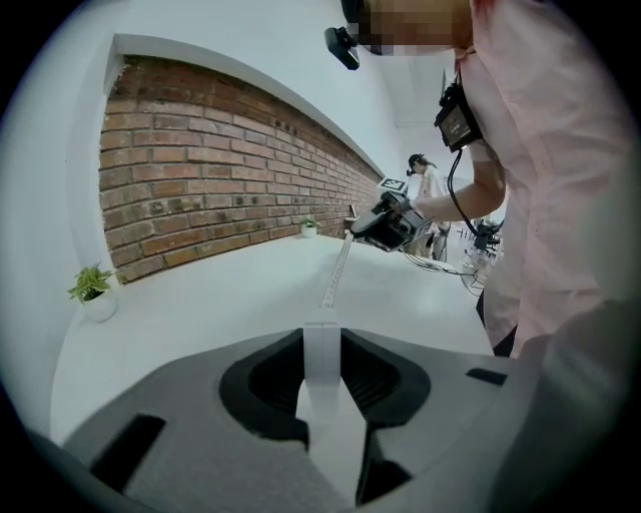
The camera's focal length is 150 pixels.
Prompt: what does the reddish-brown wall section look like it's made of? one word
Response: Brick

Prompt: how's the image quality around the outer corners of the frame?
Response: dark and vignetted

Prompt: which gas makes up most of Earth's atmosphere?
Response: nitrogen

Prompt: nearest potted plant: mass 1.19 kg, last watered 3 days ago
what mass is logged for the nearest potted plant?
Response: The nearest potted plant is logged at 1.19 kg.

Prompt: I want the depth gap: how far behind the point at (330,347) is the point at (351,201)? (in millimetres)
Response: About 1485 millimetres further away.

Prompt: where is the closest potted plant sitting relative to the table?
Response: It's on the white tabletop, at its left edge.

